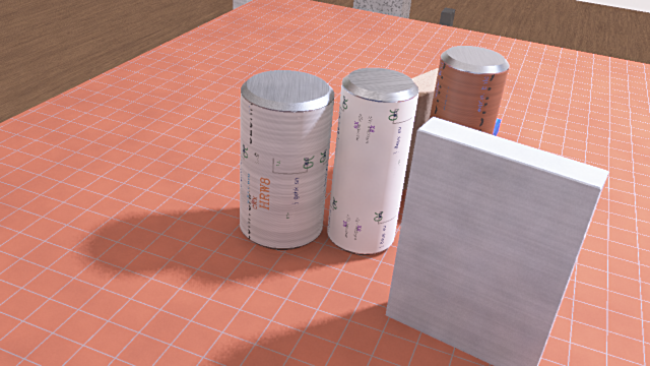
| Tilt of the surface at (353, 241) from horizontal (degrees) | 90° |
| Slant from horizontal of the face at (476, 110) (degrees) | 90° |
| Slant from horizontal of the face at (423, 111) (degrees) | 90° |
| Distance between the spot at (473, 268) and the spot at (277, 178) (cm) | 14.9 centimeters |
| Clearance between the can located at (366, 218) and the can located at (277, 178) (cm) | 0.4 centimeters |
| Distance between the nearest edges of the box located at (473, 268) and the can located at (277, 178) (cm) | 8.3 centimeters |
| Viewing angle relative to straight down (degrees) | 59° |
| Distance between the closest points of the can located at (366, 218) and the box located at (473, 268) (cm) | 4.7 centimeters |
